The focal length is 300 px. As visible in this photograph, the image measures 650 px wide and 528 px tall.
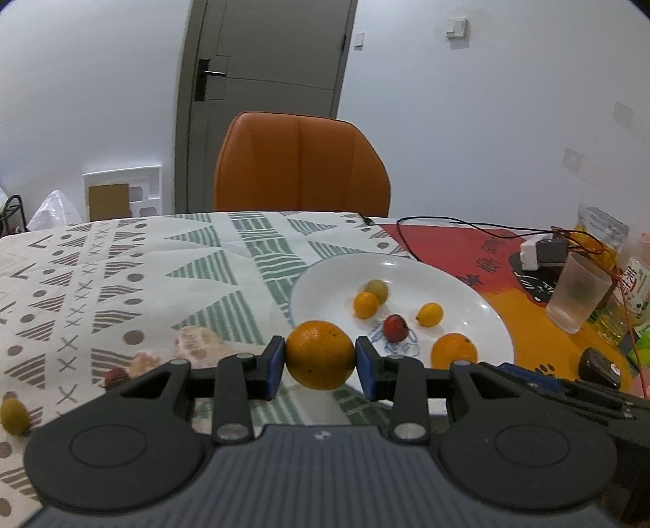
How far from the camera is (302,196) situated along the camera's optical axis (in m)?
0.779

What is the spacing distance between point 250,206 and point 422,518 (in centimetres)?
66.7

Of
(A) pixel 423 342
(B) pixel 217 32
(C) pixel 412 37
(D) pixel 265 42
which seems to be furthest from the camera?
(D) pixel 265 42

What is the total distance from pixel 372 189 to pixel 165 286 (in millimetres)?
636

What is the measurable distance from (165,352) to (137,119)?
4.979ft

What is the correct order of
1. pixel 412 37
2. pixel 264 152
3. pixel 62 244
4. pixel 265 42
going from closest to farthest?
pixel 62 244 < pixel 264 152 < pixel 412 37 < pixel 265 42

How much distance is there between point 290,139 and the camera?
711 millimetres

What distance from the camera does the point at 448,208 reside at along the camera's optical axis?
97.5cm

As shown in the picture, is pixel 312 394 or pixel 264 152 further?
pixel 264 152

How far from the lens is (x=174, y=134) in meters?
1.311

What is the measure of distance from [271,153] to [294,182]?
0.346ft

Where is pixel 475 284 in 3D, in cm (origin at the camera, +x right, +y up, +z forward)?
(23.1, -1.9, 41.2)

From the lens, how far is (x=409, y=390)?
78 mm

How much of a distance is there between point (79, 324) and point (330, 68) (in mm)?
1737

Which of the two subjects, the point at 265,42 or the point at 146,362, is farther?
the point at 265,42

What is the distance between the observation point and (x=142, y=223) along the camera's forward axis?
388 millimetres

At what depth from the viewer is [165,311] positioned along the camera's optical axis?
24.7 cm

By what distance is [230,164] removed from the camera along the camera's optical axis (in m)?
0.597

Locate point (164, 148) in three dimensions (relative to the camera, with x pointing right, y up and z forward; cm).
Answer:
(-82.0, 64.3, 132.8)

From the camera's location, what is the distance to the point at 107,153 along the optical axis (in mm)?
1192

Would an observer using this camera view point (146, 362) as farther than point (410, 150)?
No

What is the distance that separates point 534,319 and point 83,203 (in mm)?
1896

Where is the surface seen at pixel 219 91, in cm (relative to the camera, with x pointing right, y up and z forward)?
(-52.5, 92.3, 128.9)
